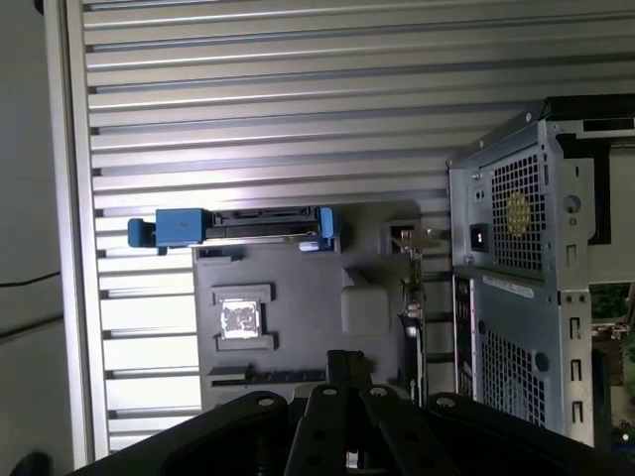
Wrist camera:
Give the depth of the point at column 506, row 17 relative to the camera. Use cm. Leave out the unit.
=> 36.6
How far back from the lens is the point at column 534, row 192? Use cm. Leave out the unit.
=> 24.4
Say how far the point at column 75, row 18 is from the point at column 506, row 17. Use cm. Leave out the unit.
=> 41.2
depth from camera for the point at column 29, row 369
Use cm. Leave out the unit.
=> 117.8
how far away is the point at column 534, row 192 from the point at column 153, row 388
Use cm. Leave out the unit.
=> 36.9
